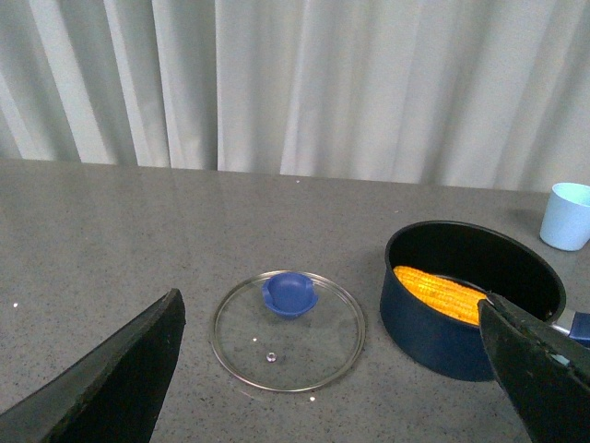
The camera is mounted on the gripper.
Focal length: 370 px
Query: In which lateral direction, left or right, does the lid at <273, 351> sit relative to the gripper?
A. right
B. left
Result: B
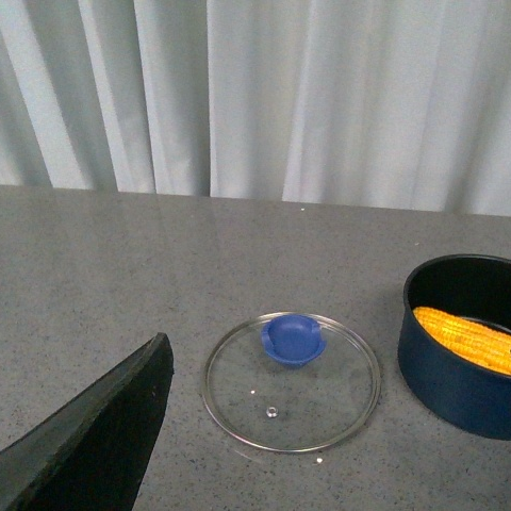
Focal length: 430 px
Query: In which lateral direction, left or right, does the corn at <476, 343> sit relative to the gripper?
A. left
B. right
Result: B
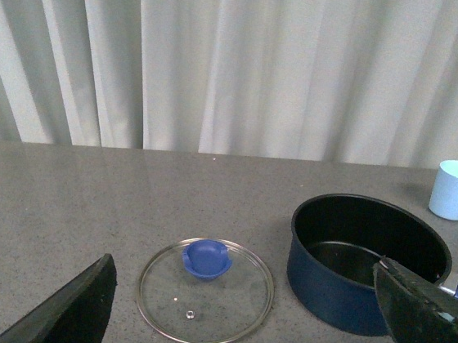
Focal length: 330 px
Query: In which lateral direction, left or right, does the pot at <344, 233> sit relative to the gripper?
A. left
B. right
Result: B
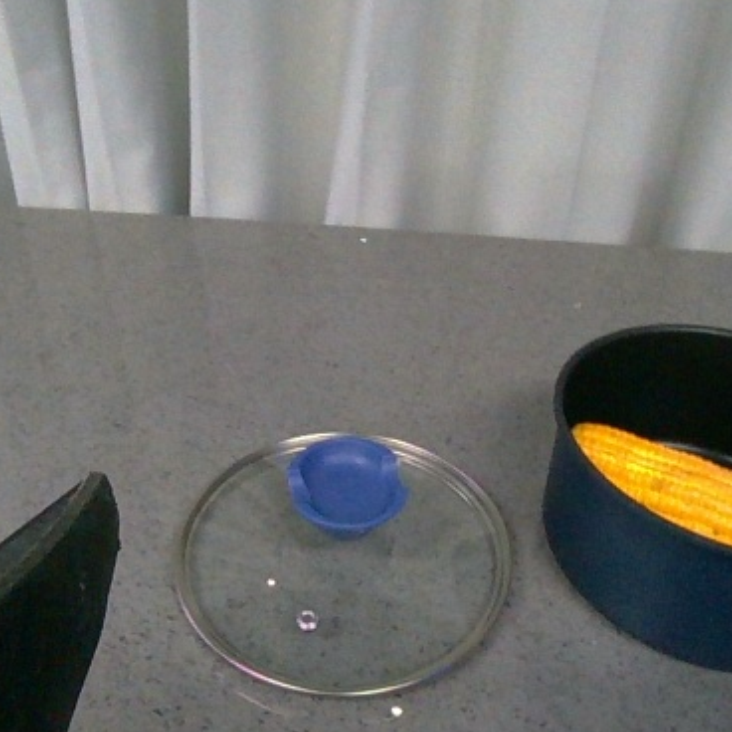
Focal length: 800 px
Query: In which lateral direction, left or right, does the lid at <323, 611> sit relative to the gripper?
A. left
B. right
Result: A
